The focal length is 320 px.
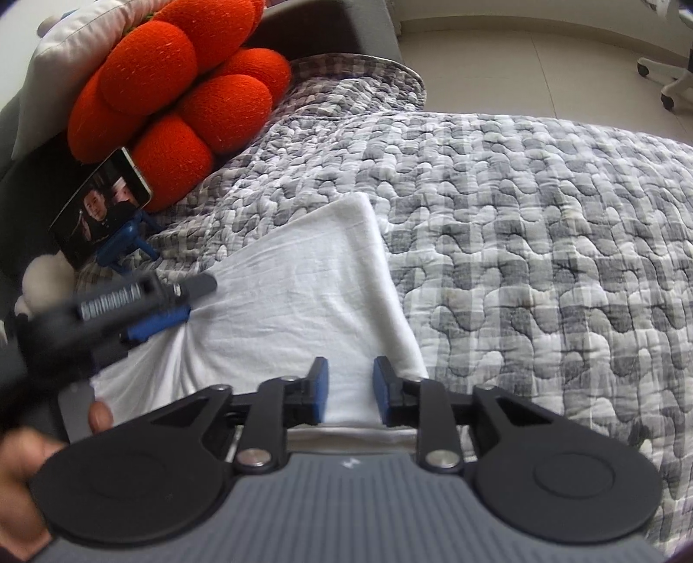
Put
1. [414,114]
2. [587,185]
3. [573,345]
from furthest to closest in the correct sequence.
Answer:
[414,114], [587,185], [573,345]

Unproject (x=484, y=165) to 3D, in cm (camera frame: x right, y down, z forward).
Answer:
(10.4, -9.3, 21.6)

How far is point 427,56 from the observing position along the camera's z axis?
1.202 meters

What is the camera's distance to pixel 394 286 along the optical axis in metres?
0.192

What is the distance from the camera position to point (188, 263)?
0.296 m

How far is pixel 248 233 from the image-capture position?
25.4cm

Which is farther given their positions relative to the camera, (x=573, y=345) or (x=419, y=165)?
(x=419, y=165)

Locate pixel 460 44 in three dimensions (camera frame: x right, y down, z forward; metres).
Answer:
(0.559, -1.207, 1.192)

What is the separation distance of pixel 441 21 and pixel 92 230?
1948 mm

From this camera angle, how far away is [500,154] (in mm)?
217

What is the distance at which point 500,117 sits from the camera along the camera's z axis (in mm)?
250

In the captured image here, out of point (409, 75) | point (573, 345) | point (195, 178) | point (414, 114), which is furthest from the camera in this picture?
point (409, 75)

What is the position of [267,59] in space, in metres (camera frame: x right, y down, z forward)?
(-0.112, -0.318, 0.358)

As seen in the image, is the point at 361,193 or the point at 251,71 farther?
the point at 251,71

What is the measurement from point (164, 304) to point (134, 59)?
0.302m

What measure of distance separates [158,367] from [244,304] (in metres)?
0.100

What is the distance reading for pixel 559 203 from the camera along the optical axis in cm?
17.7

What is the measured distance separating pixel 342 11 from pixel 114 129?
35.5 centimetres

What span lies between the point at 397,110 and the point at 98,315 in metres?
0.447

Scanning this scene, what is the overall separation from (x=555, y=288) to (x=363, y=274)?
11.5 centimetres

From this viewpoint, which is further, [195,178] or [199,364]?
[195,178]

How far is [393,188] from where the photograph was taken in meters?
0.229

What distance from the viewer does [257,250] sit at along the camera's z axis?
229 millimetres
